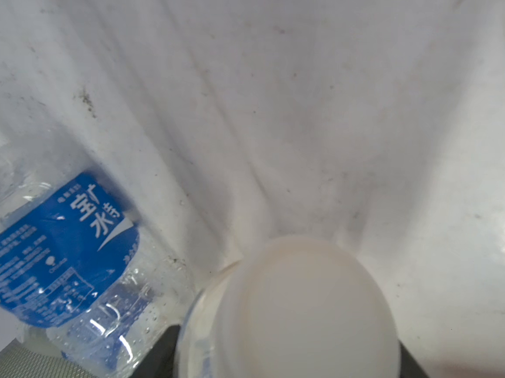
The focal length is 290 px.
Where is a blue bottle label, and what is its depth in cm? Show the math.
Position in the image: (42, 270)
Edges: (22, 217), (87, 308)
Span in the image = sqrt((87 - 22)^2 + (308 - 217)^2) = 112 px
Actual span: about 4.6 cm
Distance = focal length * actual span / span in the image = 290 * 4.6 / 112 = 11.9 cm
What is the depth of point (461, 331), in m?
0.108
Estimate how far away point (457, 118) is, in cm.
7.0
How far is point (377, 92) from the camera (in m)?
0.075
